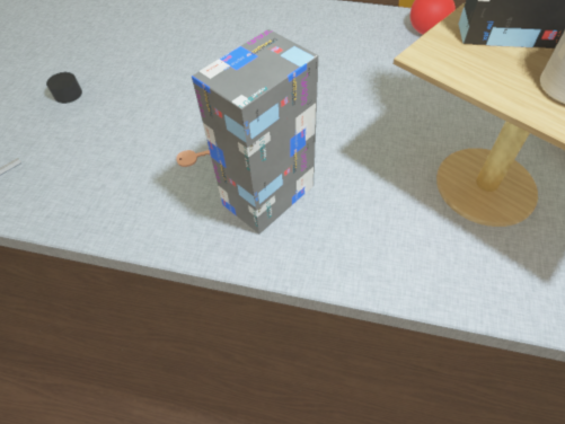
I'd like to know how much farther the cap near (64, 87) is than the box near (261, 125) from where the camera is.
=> 248 mm.
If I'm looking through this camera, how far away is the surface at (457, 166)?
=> 552 mm.
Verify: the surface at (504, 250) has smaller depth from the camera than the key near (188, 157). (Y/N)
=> Y.
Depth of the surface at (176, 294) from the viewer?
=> 1307 mm.
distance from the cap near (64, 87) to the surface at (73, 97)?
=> 20 mm.
